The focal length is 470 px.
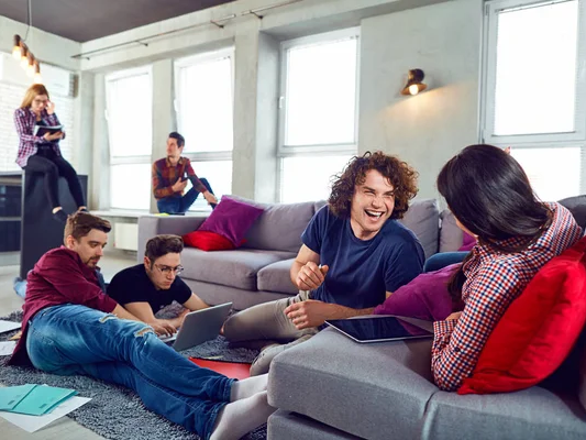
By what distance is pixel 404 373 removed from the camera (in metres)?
1.16

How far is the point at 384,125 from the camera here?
4636 millimetres

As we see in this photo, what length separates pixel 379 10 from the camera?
15.0 feet

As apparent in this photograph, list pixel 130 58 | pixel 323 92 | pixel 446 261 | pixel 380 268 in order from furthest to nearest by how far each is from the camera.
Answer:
pixel 130 58
pixel 323 92
pixel 446 261
pixel 380 268

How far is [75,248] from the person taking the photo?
7.53 ft

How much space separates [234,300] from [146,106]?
15.0 feet

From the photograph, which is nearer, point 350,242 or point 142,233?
point 350,242

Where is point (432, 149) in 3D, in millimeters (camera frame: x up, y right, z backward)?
(663, 1306, -4370)

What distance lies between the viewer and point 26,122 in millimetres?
4503

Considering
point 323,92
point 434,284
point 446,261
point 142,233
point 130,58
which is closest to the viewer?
point 434,284

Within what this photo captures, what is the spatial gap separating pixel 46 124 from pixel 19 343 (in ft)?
10.4

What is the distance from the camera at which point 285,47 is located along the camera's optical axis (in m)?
5.57

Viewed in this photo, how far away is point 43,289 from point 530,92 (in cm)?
401

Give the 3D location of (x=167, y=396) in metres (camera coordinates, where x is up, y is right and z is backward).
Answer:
(-0.64, -0.45, -1.69)

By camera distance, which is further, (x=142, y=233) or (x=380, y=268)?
(x=142, y=233)

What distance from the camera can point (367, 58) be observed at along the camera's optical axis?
472 centimetres

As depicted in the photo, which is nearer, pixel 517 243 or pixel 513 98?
pixel 517 243

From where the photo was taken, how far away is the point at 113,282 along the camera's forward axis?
102 inches

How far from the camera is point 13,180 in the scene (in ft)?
18.0

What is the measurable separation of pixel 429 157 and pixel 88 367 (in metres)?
3.42

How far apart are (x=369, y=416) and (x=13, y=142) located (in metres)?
6.83

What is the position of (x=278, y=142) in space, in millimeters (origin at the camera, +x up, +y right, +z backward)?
(936, -173, -5645)

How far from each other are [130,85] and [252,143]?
2.88 metres
